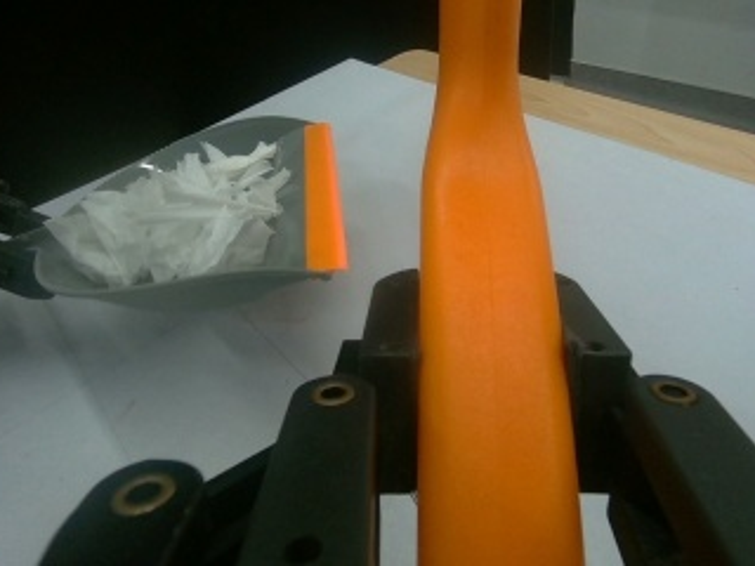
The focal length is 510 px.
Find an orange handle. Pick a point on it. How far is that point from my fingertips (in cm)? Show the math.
Where the fingertips would meet: at (466, 312), depth ≈ 11.2 cm
Orange handle: at (499, 463), depth ≈ 7.1 cm
Forward = object depth - fingertip depth = 7.1 - 11.2 = -4.1 cm
Right of the fingertips ≈ 0.1 cm
Down from the fingertips ≈ 1.8 cm
Distance = sqrt(forward^2 + right^2 + down^2) = sqrt((-4.1)^2 + 0.1^2 + 1.8^2) = 4.5 cm
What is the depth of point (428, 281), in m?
0.087
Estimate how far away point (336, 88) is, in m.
0.550
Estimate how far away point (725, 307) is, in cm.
27.7
